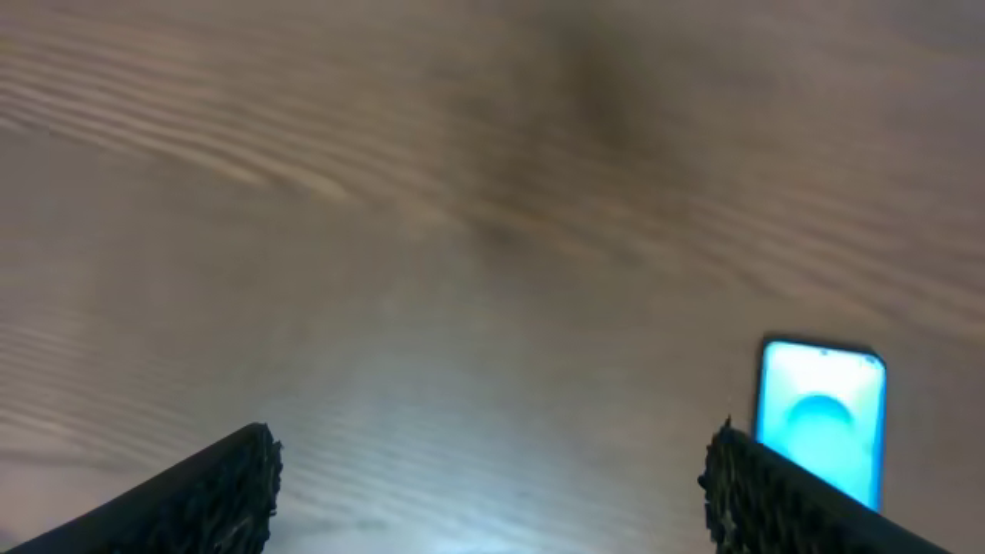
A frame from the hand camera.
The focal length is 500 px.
- Which way is the phone, left or right of the gripper jaws?
= right
- If the gripper moves 7 cm in the direction it points, is it still short of the phone, or not? Answer yes or no.
= yes
